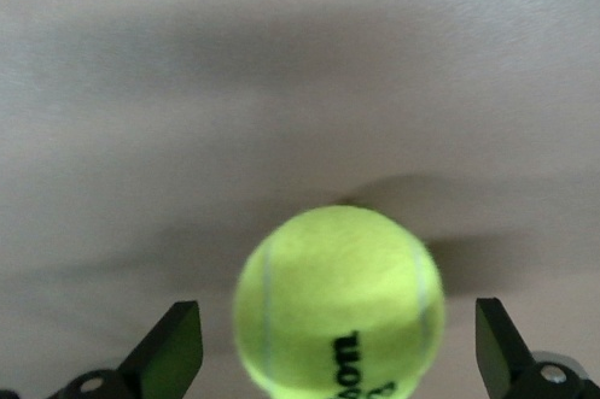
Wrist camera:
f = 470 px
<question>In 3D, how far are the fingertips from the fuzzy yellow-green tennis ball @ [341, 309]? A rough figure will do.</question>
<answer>4 cm</answer>
